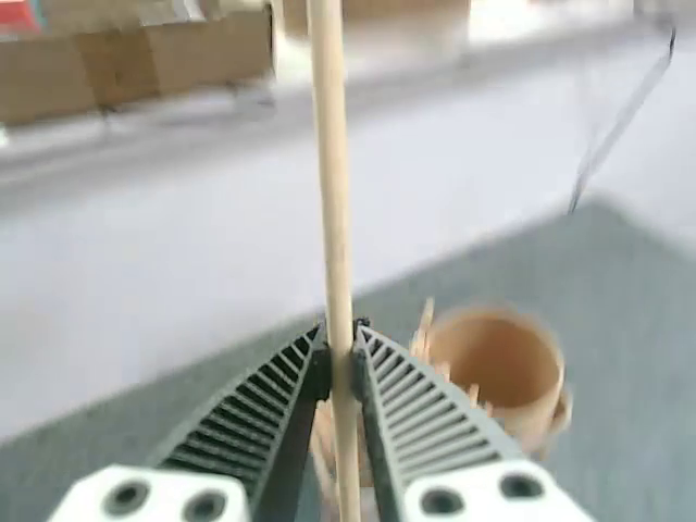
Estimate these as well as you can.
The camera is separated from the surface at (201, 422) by 0.09 m.
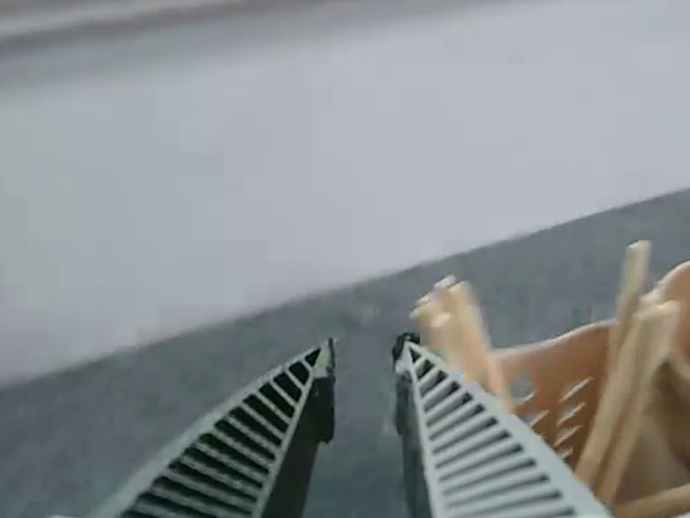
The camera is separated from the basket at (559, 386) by 0.23 m.
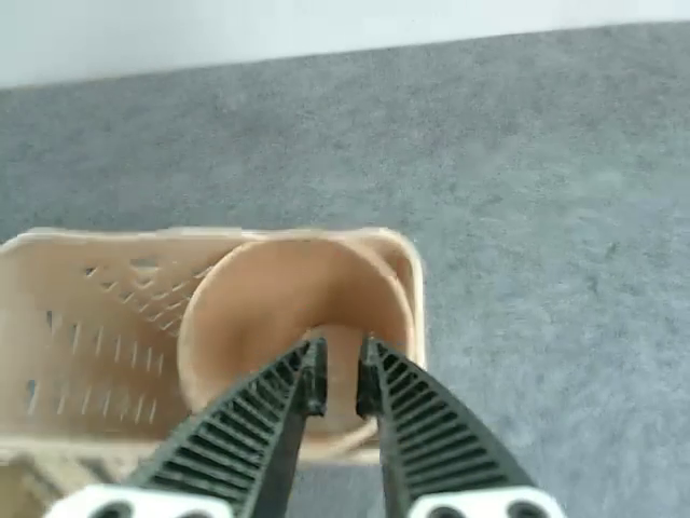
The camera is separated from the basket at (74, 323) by 0.20 m.
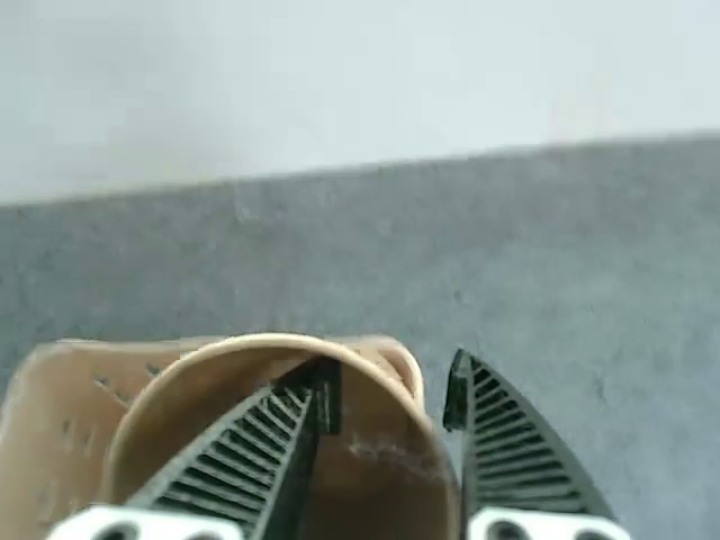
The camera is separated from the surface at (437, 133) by 0.44 m.
